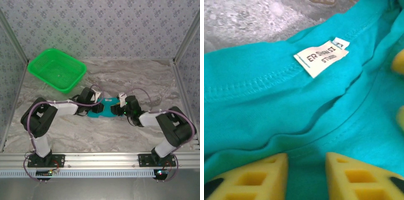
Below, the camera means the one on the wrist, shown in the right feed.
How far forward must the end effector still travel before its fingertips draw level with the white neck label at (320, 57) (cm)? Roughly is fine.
Roughly 4 cm
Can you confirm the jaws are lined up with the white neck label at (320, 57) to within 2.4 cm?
No
